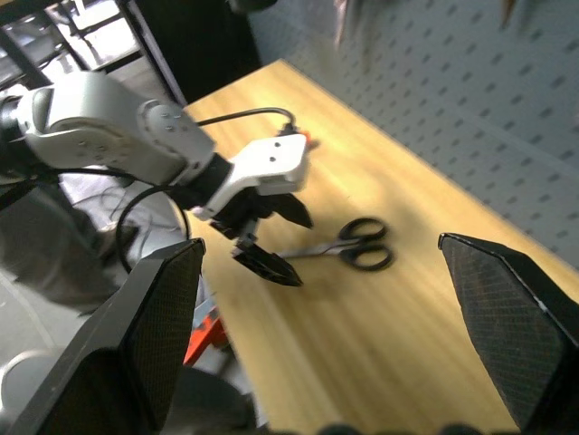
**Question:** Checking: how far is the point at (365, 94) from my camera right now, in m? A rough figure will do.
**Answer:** 0.45 m

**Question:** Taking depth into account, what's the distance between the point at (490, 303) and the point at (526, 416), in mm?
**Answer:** 22 mm

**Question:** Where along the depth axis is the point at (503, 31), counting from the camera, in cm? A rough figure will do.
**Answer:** 25 cm

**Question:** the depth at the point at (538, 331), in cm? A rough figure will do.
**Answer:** 6 cm

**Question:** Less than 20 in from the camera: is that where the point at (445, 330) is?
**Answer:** yes

